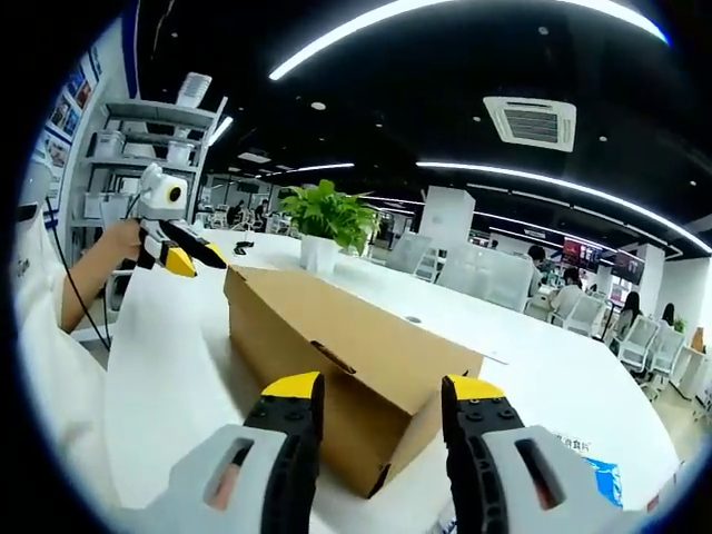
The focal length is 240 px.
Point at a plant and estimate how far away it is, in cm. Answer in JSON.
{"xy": [323, 211], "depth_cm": 77.1}
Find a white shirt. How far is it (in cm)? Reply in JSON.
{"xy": [564, 300], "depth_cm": 189.9}
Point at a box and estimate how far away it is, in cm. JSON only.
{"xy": [295, 325], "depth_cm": 16.5}
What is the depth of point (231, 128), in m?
3.361
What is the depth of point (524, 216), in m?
4.606
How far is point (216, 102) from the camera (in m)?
2.223
